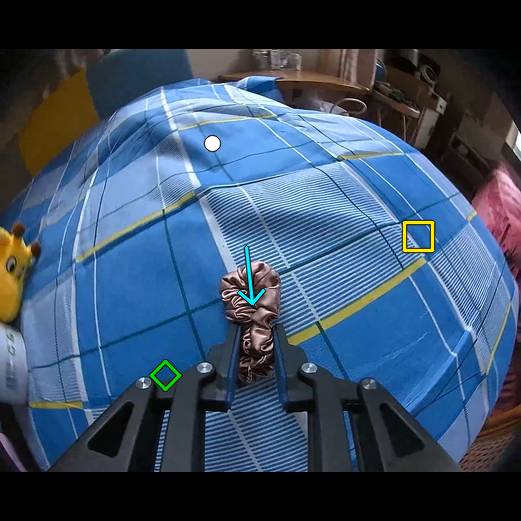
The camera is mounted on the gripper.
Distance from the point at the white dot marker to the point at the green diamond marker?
10.3 in

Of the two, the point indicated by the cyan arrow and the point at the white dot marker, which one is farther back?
The point at the white dot marker

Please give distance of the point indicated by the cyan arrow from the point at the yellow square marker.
7.1 in

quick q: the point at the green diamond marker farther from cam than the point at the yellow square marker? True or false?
False

